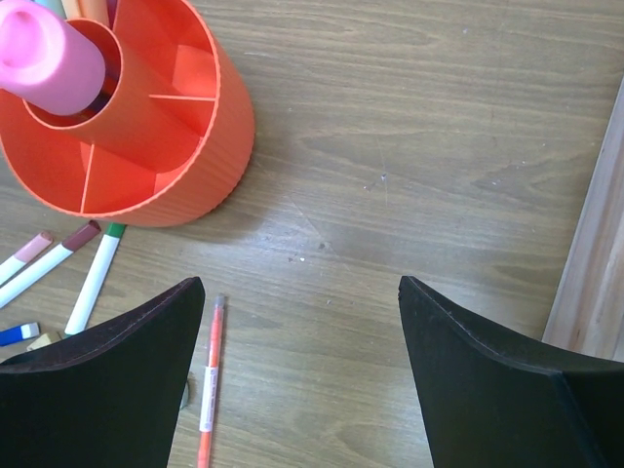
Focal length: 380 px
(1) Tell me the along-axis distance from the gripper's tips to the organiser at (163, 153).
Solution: 5.3 inches
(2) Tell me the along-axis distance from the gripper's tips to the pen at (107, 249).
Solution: 4.5 inches
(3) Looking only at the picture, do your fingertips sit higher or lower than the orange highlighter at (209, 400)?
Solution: higher
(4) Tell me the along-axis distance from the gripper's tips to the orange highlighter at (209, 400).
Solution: 0.4 inches
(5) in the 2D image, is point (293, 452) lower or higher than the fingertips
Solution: lower
